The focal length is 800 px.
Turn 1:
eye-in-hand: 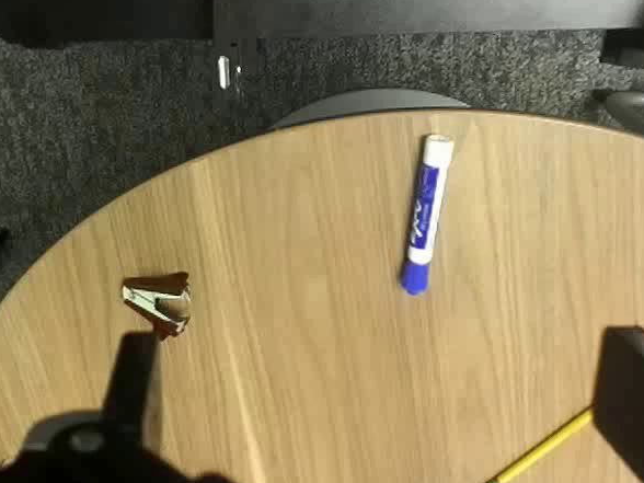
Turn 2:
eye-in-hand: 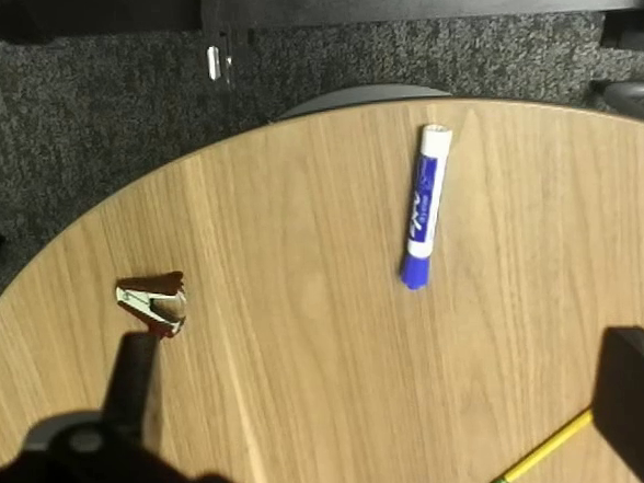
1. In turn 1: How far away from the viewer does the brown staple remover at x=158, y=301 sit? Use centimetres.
64.5
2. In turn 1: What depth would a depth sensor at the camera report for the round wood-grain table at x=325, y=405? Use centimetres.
68.2
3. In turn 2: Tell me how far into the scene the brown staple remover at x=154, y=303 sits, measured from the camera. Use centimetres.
63.1
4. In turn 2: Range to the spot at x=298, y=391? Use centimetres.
66.3
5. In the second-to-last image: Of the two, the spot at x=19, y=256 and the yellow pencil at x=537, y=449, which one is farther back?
spot at x=19, y=256
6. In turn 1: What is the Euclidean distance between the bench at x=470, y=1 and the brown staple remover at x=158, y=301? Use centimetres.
32.6
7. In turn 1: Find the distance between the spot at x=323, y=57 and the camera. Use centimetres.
136.1
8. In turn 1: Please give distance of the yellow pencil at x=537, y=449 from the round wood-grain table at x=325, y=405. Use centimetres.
17.9
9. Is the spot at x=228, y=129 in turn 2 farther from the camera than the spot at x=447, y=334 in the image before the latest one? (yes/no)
yes
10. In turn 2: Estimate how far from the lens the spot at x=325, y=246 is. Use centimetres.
60.8
